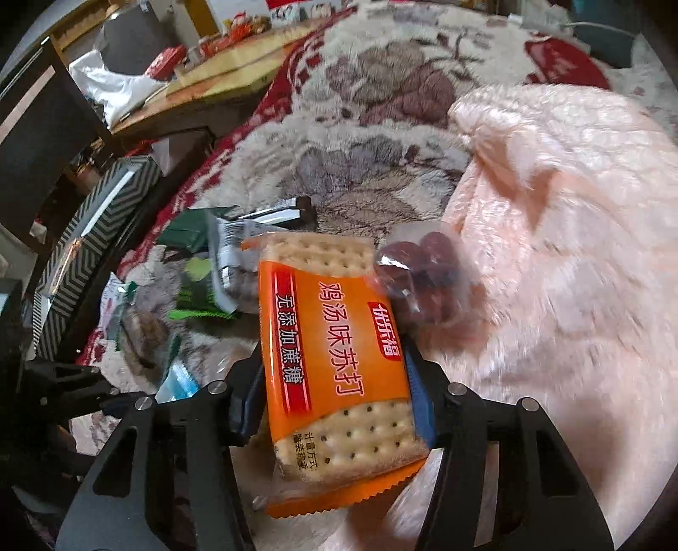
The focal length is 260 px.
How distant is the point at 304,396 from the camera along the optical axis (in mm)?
82

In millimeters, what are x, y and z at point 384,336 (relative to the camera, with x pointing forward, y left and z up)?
(104, -20, -24)

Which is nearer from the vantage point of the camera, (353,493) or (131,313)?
(353,493)

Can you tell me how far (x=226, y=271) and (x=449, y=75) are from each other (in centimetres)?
29.5

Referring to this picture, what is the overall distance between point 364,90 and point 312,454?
350 millimetres

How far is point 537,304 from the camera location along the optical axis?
0.308ft

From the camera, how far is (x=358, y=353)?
0.097 metres

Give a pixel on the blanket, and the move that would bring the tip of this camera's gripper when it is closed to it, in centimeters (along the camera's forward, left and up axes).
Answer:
[382, 127], offset (12.0, -5.0, 20.0)

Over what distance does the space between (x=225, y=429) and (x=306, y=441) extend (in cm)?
2.6

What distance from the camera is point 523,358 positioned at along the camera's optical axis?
9.1 cm

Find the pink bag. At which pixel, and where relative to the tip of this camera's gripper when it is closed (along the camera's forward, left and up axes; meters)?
(551,212), offset (-0.054, -0.085, 0.062)

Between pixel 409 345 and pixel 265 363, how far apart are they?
2.34 inches

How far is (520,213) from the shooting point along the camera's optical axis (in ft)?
0.397

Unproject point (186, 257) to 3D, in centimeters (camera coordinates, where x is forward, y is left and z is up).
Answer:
(20.3, 13.1, 1.8)

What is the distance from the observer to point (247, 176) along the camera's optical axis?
0.236 m

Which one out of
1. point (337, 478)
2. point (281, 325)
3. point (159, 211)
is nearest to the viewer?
point (337, 478)

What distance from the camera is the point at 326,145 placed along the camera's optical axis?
23.4 cm

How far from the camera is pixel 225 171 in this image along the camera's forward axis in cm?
25.3

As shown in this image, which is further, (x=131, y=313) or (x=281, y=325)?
(x=131, y=313)
